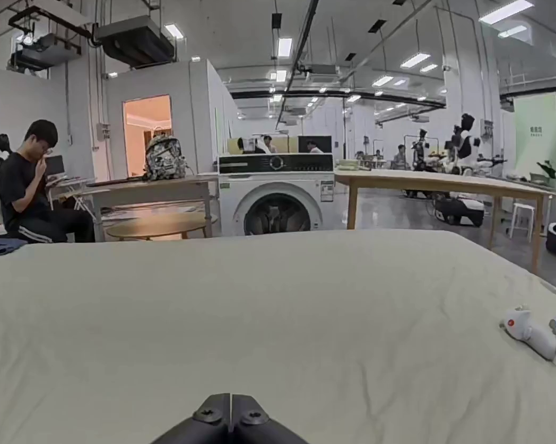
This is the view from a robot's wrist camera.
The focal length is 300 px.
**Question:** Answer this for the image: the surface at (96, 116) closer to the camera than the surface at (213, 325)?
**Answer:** Nope

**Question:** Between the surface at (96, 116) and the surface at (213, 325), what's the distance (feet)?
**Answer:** About 21.9ft

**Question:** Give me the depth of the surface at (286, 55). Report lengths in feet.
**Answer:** About 23.0ft

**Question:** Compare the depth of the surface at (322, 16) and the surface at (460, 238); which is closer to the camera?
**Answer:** The surface at (460, 238)

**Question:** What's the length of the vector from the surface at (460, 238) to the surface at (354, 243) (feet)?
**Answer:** About 1.4ft

